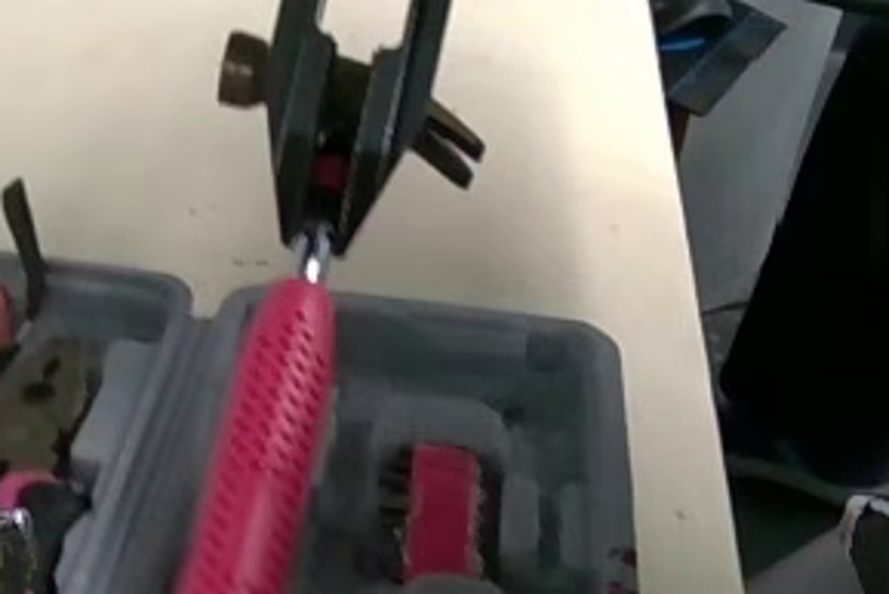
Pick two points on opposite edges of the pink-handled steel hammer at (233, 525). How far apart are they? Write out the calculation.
Actual span ≈ 2.3 cm
Endpoints: (195, 515), (299, 543)
Span in the image = √((299 − 195)² + (543 − 515)²) = 108 px
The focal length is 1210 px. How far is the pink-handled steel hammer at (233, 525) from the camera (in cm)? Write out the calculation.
Distance from the camera = focal length × actual span / span in the image = 1210 × 2.3 / 108 = 25.8 cm
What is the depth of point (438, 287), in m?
0.40
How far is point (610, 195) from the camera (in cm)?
45.8
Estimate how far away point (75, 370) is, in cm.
33.2
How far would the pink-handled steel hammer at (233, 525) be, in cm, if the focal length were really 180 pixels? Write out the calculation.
Distance from the camera = focal length × actual span / span in the image = 180 × 2.3 / 108 = 3.8 cm
